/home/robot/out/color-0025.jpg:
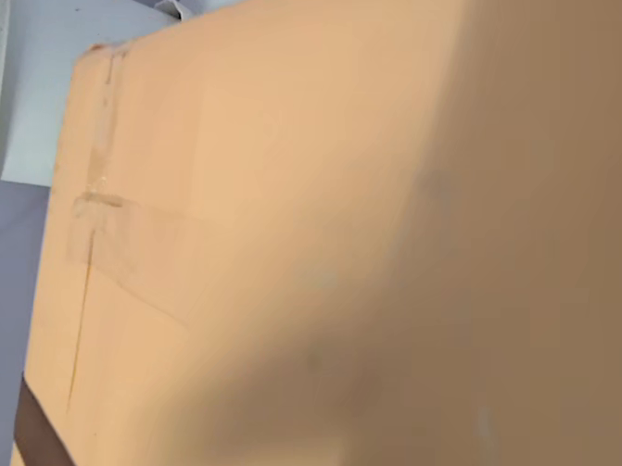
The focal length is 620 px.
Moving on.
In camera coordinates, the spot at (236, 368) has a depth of 9 centimetres.
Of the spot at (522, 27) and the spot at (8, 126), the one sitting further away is the spot at (8, 126).
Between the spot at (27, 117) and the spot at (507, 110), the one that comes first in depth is the spot at (507, 110).
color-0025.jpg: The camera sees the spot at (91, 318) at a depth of 15 centimetres.
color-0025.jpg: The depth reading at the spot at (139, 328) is 13 centimetres.
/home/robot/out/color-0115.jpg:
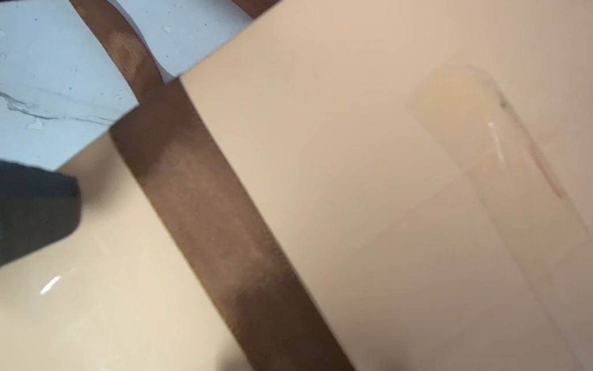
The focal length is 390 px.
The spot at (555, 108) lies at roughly 9 centimetres from the camera.
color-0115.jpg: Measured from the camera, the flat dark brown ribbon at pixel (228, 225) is 9 centimetres away.
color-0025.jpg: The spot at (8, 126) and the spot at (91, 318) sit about 29 centimetres from each other.
